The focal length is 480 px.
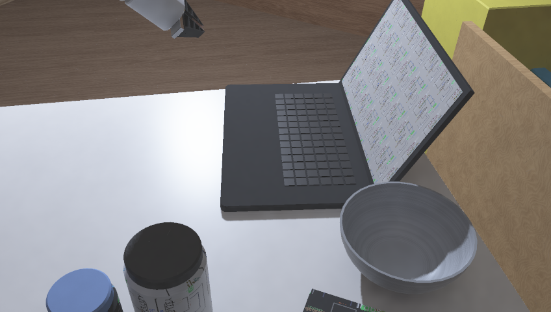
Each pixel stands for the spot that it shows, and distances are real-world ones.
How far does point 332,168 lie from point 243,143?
15.7cm

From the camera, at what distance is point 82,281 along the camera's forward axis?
18.39 inches

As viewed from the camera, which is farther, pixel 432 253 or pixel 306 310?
pixel 432 253

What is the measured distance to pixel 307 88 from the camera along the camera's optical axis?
96.8cm

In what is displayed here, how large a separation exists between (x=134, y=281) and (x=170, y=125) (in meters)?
0.456

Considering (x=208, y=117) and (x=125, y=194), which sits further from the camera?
(x=208, y=117)

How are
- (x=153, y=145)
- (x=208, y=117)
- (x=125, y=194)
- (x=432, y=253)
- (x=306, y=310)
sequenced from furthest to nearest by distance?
(x=208, y=117) → (x=153, y=145) → (x=125, y=194) → (x=432, y=253) → (x=306, y=310)

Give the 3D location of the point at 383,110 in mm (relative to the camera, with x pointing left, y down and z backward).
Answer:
(-174, -74, -784)

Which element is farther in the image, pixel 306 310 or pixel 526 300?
pixel 526 300

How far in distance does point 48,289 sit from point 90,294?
0.189 m

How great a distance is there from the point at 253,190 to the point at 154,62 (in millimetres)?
2148

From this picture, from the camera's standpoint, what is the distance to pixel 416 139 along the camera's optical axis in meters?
0.672

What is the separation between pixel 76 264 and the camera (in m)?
0.636

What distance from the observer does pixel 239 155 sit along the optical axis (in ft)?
2.624

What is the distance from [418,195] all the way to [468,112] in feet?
1.390

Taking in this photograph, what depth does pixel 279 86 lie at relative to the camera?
38.17 inches

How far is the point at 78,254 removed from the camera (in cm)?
65.0

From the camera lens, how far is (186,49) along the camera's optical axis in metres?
2.831

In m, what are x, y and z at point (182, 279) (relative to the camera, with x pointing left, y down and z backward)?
(0.089, 0.118, -0.461)

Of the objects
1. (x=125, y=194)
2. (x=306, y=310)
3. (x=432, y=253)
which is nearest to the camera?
(x=306, y=310)

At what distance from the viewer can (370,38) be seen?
0.914 m

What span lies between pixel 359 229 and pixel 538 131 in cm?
38.0

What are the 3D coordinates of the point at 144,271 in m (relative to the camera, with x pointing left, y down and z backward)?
(0.124, 0.109, -0.458)
